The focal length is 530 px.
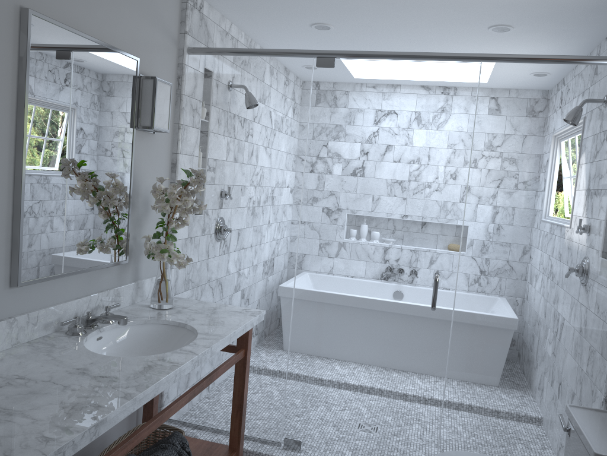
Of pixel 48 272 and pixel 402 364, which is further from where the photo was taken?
pixel 402 364

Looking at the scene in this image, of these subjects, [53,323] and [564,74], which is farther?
[564,74]

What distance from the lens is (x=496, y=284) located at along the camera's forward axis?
641cm

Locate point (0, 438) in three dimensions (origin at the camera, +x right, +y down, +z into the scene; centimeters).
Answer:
(-74, 51, 129)

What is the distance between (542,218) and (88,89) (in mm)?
5698

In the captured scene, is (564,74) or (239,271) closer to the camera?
(239,271)

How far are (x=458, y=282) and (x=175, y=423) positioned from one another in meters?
4.30

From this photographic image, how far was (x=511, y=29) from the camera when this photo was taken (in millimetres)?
3054

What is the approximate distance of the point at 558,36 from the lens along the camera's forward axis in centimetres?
312

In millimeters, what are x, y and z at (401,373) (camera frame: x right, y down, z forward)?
(1022, 1509, 5475)

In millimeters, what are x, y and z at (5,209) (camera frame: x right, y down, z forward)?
(-1041, -65, 1838)

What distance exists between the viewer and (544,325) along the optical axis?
5.55 metres

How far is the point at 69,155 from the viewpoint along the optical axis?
2.09 m

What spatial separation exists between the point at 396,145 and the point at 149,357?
582cm

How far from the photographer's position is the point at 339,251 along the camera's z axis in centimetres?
677

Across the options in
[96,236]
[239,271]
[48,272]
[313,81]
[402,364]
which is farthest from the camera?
[313,81]

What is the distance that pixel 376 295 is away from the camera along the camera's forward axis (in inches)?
253

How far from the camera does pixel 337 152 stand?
7.35 metres

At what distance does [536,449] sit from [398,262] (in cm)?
255

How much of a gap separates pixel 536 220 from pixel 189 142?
172 inches

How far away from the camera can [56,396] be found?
5.06ft

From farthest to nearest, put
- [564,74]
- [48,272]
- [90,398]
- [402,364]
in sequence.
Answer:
[564,74] → [402,364] → [48,272] → [90,398]

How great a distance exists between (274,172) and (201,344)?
16.2 ft
